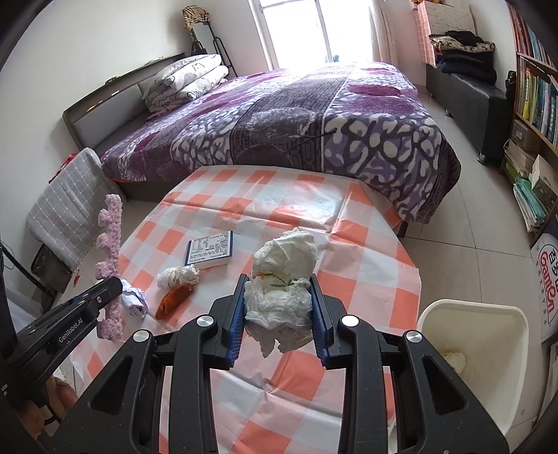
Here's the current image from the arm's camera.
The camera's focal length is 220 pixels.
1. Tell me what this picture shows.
You are looking at a bedroom with a low surface under a checked cloth, a few small items on it, and a bed behind it.
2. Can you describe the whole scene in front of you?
Your two black gripper arms reach in over a checked cloth with several small items on it, and a crumpled, whitish bundle is between the blue-tipped jaws of the middle one. Behind it is a bed with a patterned cover, near a bright window. Shelves of books stand on the right, and a pale tub sits on the tiled floor.
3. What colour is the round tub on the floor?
The tub is white.
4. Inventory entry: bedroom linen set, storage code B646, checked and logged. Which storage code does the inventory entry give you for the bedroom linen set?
Storage code B646
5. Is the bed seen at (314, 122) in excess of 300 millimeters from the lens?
Yep.
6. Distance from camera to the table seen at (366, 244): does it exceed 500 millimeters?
Nope.
